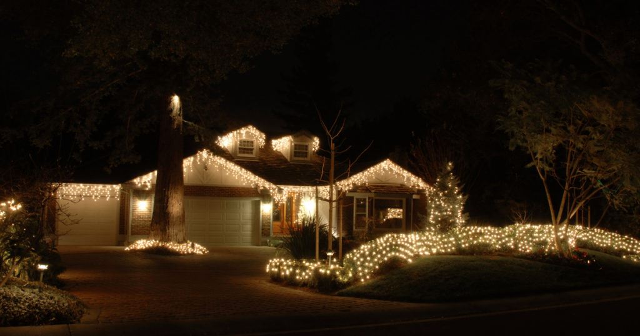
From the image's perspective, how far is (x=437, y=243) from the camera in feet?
57.5

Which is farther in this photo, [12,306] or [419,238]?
[419,238]

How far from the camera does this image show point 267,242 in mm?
27484

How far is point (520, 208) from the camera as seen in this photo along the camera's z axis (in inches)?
1271

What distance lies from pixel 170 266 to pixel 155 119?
603cm

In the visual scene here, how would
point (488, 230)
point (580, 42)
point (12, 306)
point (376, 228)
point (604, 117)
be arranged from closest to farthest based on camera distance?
point (12, 306)
point (604, 117)
point (488, 230)
point (580, 42)
point (376, 228)

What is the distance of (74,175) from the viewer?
31.3 m

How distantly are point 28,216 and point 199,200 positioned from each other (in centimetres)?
1360

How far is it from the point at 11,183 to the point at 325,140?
36.1 m

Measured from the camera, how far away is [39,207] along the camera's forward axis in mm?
16016

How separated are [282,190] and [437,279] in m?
14.9

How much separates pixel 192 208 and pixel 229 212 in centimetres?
162

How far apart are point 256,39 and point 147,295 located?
8.70 meters

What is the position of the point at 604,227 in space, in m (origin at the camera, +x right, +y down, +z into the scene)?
(13.18, 2.77, 29.00)

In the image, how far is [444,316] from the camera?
11414 millimetres

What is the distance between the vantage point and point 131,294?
12.9 metres

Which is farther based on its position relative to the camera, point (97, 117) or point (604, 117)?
point (97, 117)

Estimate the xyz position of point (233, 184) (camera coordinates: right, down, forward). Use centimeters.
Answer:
(-380, 73, 2747)

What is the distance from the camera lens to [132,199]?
86.2 feet

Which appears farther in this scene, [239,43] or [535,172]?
[535,172]

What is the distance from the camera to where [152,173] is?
2611 cm

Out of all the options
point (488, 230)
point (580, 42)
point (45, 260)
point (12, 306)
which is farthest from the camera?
point (580, 42)

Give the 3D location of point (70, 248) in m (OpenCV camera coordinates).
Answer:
(-9.76, 3.16, 24.42)
